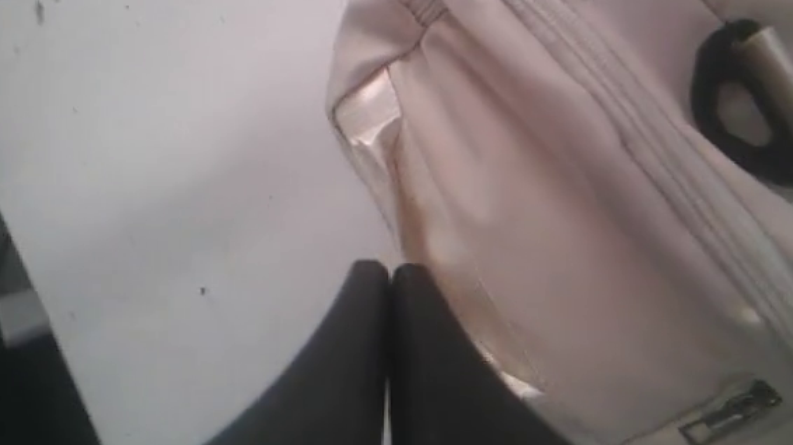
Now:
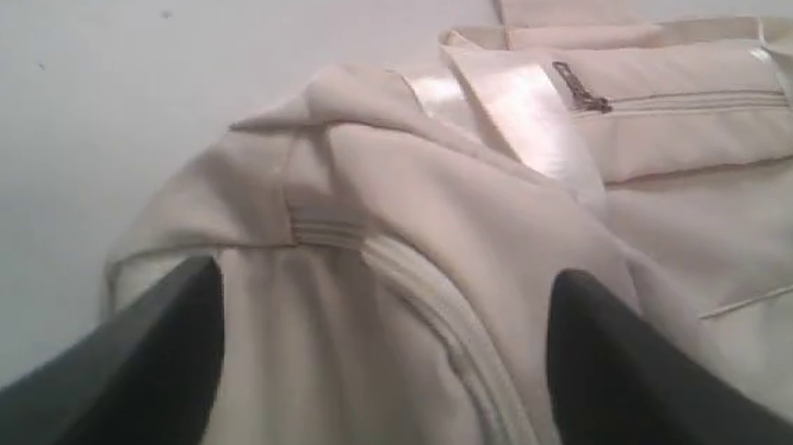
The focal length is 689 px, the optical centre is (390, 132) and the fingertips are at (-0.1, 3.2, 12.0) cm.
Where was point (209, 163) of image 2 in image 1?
[351, 16]
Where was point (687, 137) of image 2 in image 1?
out of view
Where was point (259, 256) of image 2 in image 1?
[414, 54]
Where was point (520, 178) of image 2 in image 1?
out of view
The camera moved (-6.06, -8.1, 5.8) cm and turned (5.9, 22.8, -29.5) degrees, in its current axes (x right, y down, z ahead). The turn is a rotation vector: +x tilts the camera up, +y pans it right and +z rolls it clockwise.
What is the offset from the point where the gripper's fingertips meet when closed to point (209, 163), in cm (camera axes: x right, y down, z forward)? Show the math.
Match in image 1: (351, 16)
Lens distortion: small
Without the rotation = (351, 16) rotated by (-5.9, -22.8, 29.5) degrees = (121, 1)
Disparity in y = 1 - 163 = -162 px
Pixels from centre = 1 - 132 = -131 px
Depth = (focal length * move down - pixels from centre * move ahead) / disparity = (689 * (-8.1) - (-131) * 5.8) / (-162) = (-5580.9 - (-759.8)) / (-162) = -4821.1 / (-162) = 29.8 cm
Right of the camera = (x - centre x) * depth / focal length = (209 - 390) * 29.8 / 689 = -7.8 cm
Down from the camera = (y - centre y) * depth / focal length = (163 - 132) * 29.8 / 689 = 1.3 cm
Offset = (right, down, depth) - fingertips = (-7.8, 1.3, 29.8) - (-0.1, 3.2, 12.0) = (-7.7, -1.9, 17.8) cm
Is that point where the fingertips would close? no
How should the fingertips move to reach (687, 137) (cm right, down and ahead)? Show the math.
Match in image 1: out of view, so can't triangulate
Estimated depth ≈ 32.5 cm
Right of the camera = (x - centre x) * depth / focal length = (687 - 390) * 32.5 / 689 = 14.0 cm
Down from the camera = (y - centre y) * depth / focal length = (137 - 132) * 32.5 / 689 = 0.2 cm
Offset = (right, down, depth) - fingertips = (14.0, 0.2, 32.5) - (-0.1, 3.2, 12.0) = (14.1, -3.0, 20.5) cm
Is that point where the fingertips would close? no
